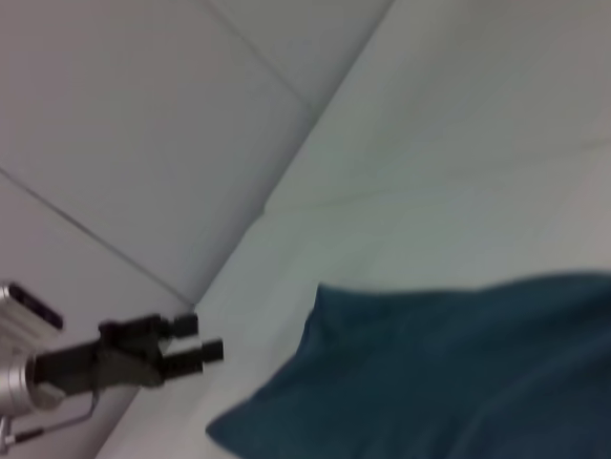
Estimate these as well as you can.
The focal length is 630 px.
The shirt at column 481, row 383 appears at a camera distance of 431 mm.
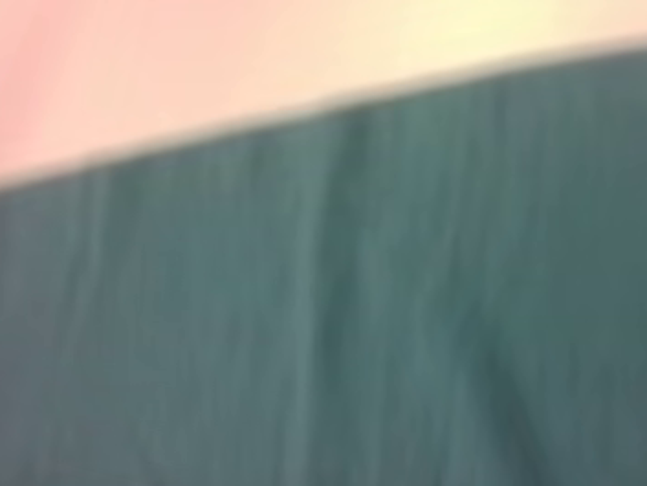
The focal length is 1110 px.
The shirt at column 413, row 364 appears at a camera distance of 372 mm.
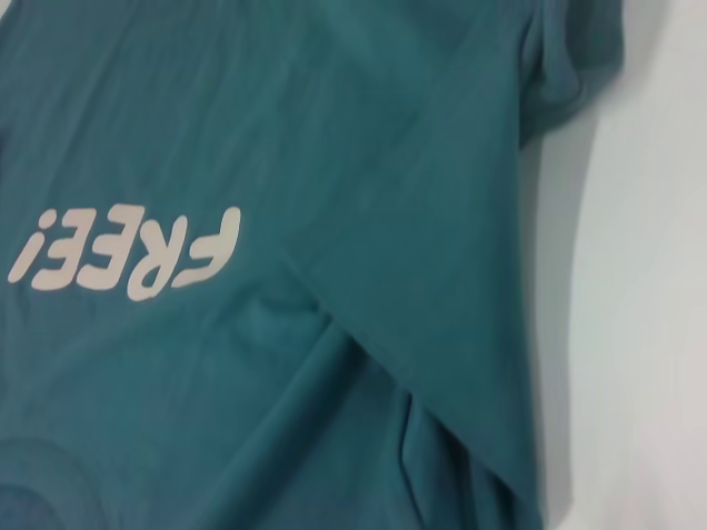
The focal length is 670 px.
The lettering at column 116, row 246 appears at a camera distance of 404 mm.
